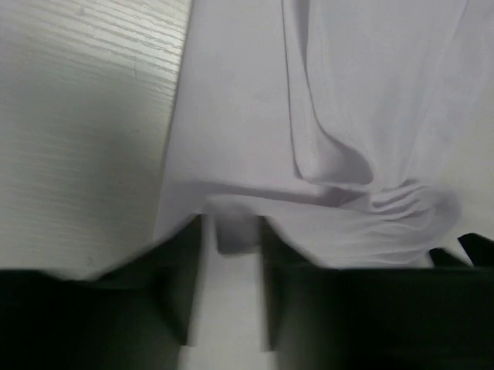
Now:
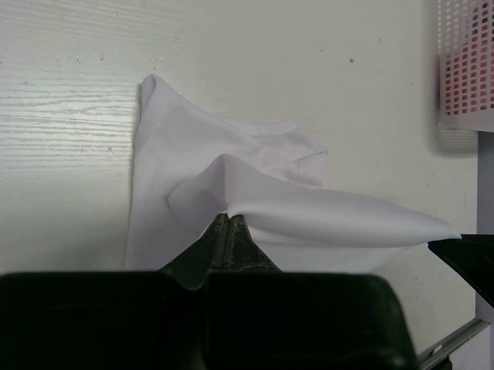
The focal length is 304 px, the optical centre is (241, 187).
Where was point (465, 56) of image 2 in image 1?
out of view
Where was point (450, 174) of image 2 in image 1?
out of view
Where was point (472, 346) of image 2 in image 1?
out of view
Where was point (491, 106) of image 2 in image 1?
out of view
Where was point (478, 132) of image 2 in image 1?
out of view
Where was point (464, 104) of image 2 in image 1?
out of view
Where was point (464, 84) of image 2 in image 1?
out of view
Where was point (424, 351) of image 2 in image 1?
out of view
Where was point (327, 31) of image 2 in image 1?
out of view
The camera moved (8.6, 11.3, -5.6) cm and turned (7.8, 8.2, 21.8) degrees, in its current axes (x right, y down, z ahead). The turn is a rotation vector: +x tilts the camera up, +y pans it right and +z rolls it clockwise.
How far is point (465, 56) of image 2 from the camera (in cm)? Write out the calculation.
Same point in image 1: out of view, so can't triangulate
Depth ≈ 47.1 cm
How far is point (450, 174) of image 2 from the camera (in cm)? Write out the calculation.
Same point in image 1: out of view, so can't triangulate
Depth ≈ 56.0 cm
